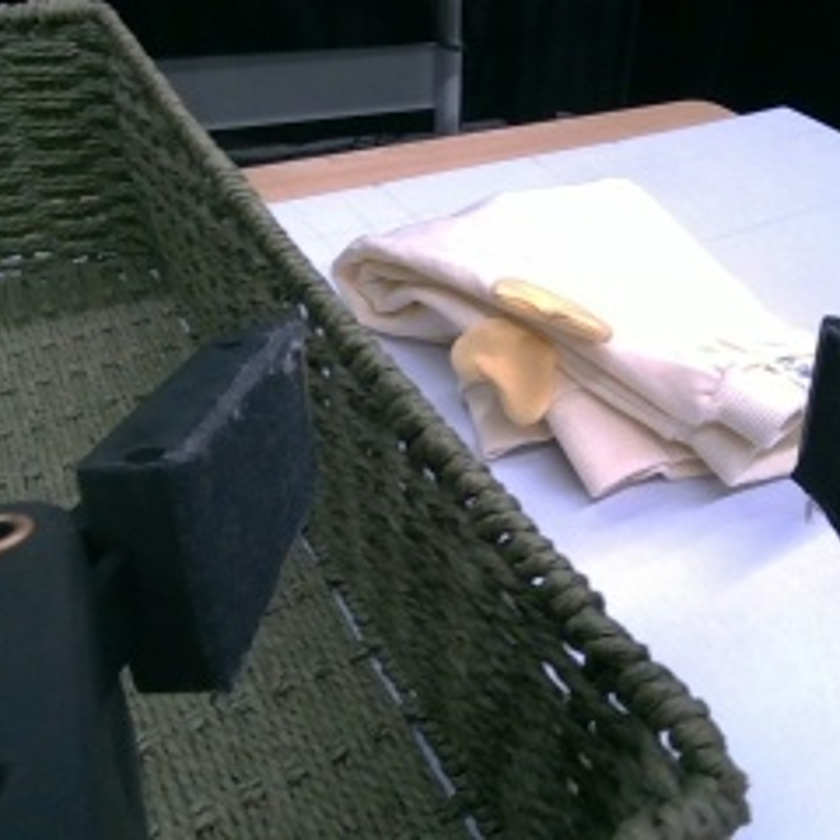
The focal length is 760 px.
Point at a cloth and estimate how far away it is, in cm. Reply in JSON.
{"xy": [621, 355], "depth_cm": 27.2}
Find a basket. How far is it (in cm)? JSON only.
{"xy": [22, 253], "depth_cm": 35.2}
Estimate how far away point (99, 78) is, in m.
0.326
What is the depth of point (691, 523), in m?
0.288
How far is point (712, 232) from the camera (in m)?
0.477
